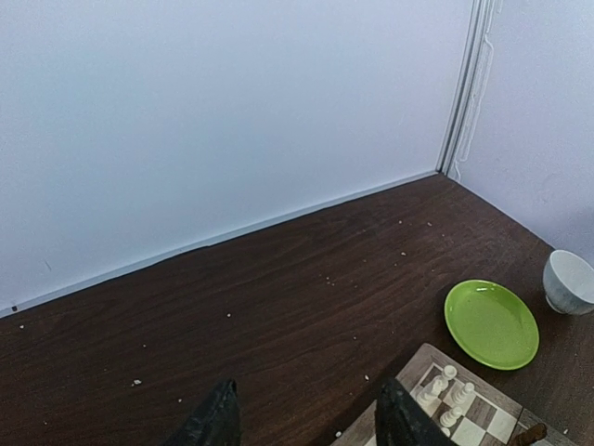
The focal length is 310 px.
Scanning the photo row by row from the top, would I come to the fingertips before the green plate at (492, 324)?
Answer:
no
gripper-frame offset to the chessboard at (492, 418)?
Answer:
right: 0.189 m, down: 0.187 m and forward: 0.081 m
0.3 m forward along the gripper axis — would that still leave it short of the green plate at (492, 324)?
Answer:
no
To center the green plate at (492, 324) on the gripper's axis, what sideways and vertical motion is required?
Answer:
right: 0.252 m and down: 0.178 m
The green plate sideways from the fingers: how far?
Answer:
right: 0.252 m
